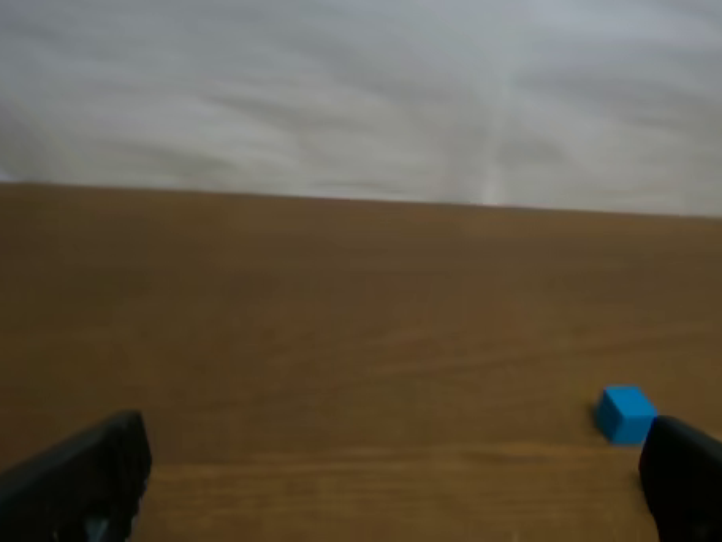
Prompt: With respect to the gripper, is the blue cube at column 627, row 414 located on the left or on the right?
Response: Right.

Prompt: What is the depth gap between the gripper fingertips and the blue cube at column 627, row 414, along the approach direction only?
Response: 19.2 cm.

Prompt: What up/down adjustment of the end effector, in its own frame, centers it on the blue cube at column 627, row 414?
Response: 16.7 cm down.

